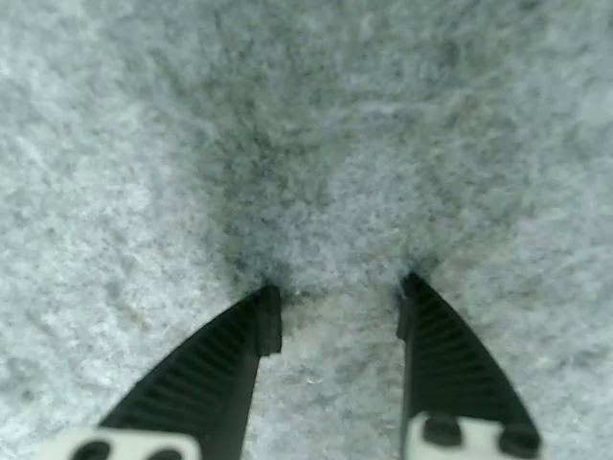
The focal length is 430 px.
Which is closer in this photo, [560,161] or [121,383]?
[560,161]

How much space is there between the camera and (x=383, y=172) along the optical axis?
0.12m

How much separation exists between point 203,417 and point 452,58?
0.10 meters

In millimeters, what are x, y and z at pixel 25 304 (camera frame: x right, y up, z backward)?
(-94, -24, -146)

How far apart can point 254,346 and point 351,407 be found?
79 mm

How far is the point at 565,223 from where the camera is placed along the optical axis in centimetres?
13.1

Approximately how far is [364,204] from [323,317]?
1.69 inches

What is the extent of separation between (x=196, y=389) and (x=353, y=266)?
67 millimetres

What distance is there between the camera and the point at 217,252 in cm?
13.8

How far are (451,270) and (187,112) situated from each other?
93mm

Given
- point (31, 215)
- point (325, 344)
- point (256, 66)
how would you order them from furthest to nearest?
1. point (325, 344)
2. point (31, 215)
3. point (256, 66)

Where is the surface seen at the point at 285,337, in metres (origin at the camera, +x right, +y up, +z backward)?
(-0.007, -0.037, -0.152)

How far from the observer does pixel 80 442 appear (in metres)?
0.07

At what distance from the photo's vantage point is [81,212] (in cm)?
12.9

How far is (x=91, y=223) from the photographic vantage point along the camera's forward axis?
0.431 ft

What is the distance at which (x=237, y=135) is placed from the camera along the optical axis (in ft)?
0.39

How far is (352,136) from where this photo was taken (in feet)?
0.39

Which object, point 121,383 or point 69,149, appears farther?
point 121,383

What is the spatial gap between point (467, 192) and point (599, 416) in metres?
0.12

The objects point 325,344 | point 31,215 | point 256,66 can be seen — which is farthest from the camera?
point 325,344

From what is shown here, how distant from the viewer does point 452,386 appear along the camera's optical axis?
88mm

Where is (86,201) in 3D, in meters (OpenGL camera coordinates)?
(-0.064, 0.009, -0.127)
